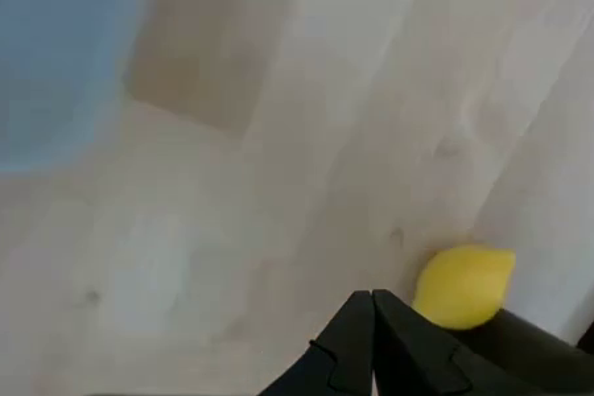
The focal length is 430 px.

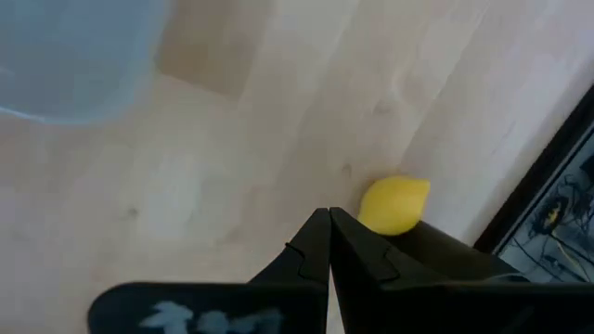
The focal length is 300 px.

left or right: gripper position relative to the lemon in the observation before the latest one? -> Left.
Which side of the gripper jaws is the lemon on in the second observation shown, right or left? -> Right.
